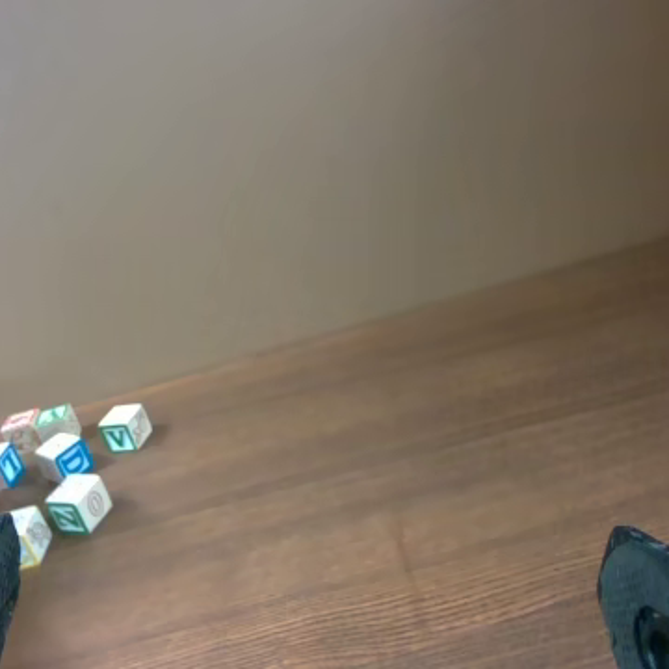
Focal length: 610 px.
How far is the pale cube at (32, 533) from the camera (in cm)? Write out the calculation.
Physical span ≈ 3.9 cm
Edge pixels: (27, 508), (39, 564)
Span in the image = √((39 - 27)² + (564 - 508)²) = 57 px
Depth = focal length × physical span / span in the image = 610 × 3.9 / 57 = 41.7 cm
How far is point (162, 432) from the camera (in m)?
0.541
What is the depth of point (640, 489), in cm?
34.4
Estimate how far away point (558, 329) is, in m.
0.533
